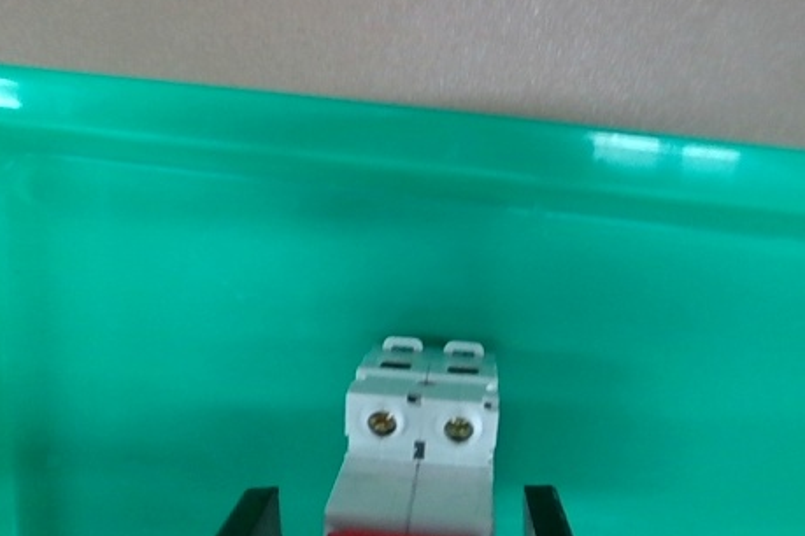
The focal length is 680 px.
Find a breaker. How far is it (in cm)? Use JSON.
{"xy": [411, 508], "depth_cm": 14.3}
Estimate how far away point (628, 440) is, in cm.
20.2
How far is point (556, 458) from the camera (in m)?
0.205
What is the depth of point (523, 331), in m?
0.197
